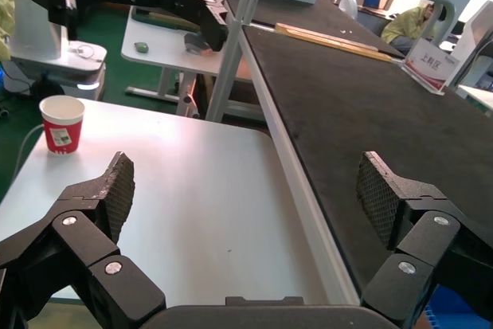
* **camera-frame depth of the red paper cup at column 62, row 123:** 65.9 centimeters.
